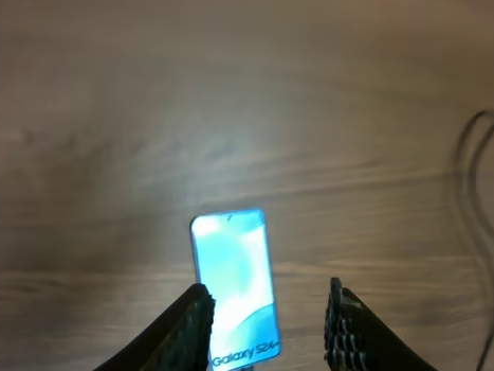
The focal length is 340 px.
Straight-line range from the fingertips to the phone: 25.7 cm.
